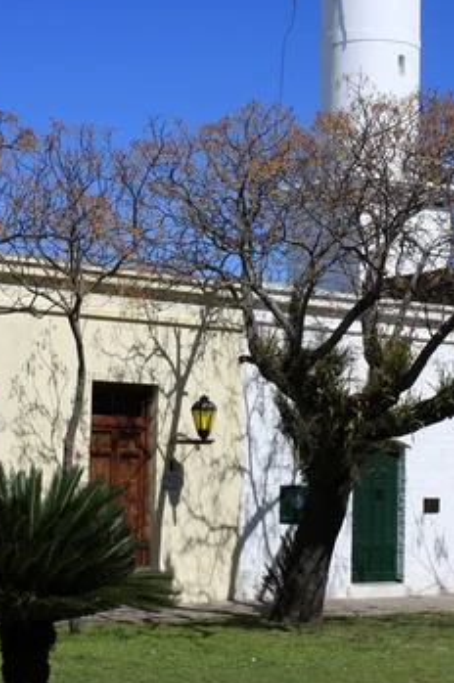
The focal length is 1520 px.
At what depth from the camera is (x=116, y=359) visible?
65.8 ft

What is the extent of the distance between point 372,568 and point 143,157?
7.76 m

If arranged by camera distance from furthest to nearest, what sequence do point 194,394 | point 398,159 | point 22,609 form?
point 194,394 > point 398,159 > point 22,609

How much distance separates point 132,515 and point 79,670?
6.46 metres

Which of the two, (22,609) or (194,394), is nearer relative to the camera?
(22,609)

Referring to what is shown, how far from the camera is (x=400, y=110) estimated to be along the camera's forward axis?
18.3m

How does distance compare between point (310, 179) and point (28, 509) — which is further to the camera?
point (310, 179)

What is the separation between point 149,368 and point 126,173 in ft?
9.55

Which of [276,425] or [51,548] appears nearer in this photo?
[51,548]

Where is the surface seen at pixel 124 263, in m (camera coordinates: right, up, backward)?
(-1.27, 0.97, -18.83)

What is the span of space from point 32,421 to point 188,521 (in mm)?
2902

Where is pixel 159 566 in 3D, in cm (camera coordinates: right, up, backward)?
(-91, -303, -2048)

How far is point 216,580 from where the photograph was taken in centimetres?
2107

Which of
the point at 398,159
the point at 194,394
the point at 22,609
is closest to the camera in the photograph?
the point at 22,609

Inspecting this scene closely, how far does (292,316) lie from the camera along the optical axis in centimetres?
1798

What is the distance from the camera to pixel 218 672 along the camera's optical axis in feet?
46.8

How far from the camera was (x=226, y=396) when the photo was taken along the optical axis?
21265mm

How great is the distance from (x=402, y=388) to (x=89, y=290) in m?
3.98

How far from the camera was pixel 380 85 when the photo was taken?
3460cm

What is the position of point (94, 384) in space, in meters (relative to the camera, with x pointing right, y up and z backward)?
(-1.74, -0.57, -20.09)

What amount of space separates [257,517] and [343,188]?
591 centimetres

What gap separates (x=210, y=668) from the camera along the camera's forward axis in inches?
573

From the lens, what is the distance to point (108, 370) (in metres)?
20.0
